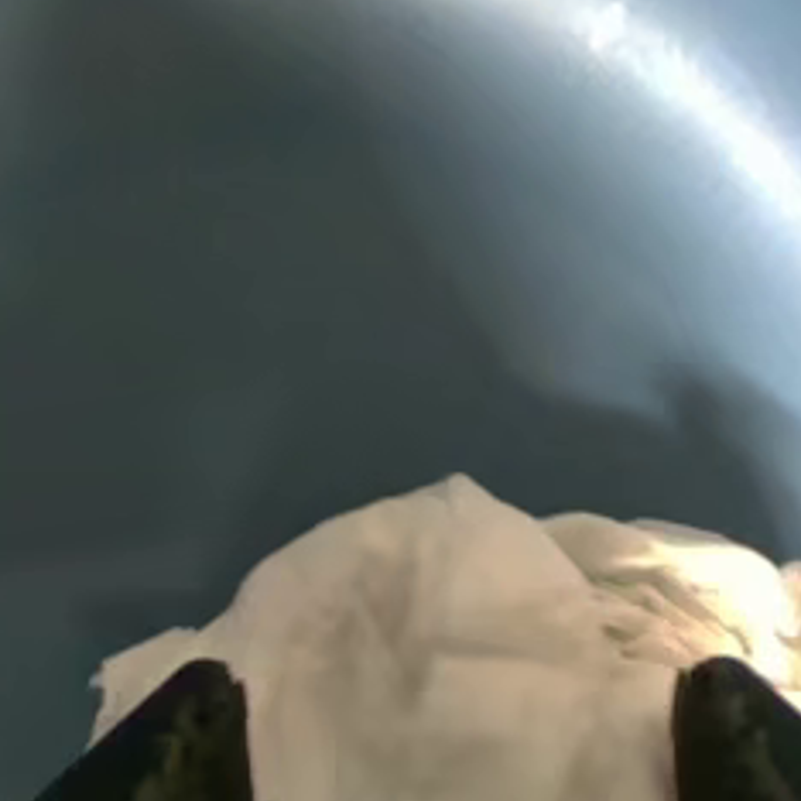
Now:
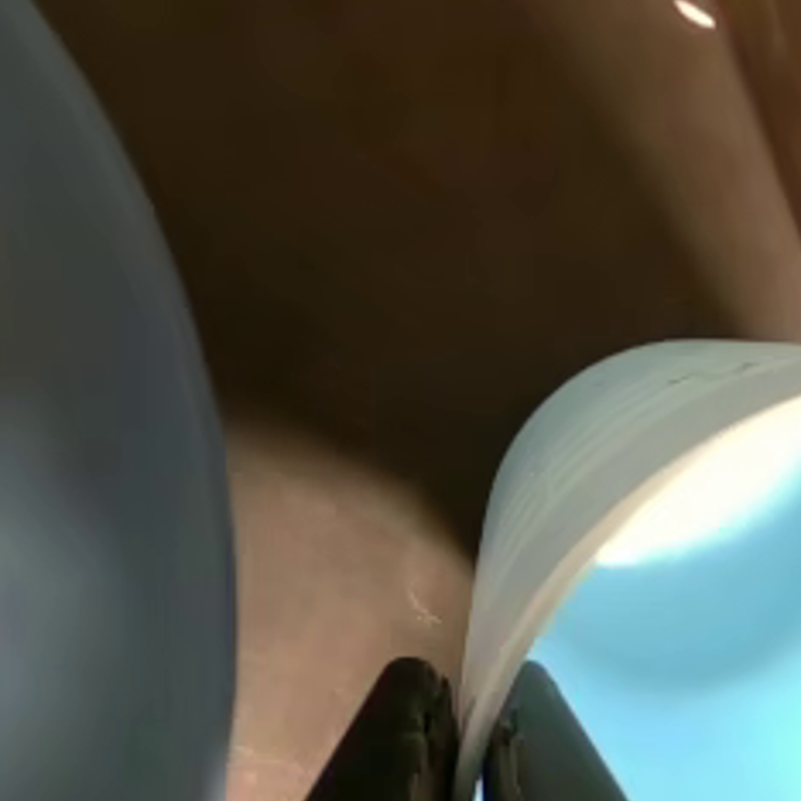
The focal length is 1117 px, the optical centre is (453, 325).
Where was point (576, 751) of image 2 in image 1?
on the gripper
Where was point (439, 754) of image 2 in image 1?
on the gripper
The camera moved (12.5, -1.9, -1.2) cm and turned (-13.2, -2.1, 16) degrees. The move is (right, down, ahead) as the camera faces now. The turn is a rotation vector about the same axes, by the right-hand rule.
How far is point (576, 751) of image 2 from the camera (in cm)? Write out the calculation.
In image 1: it moves with the camera, so can't triangulate
Depth ≈ 7.5 cm
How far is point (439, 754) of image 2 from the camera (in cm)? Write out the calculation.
In image 1: it moves with the camera, so can't triangulate
Depth ≈ 7.8 cm
